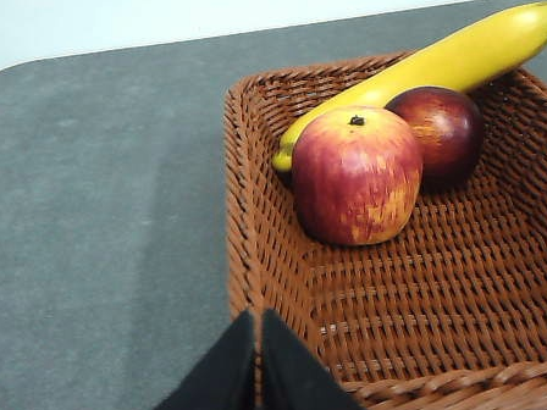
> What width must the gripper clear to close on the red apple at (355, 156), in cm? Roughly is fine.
Approximately 7 cm
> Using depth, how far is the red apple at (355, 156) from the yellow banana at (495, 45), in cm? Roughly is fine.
Approximately 13 cm
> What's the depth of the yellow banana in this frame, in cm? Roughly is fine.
Approximately 33 cm
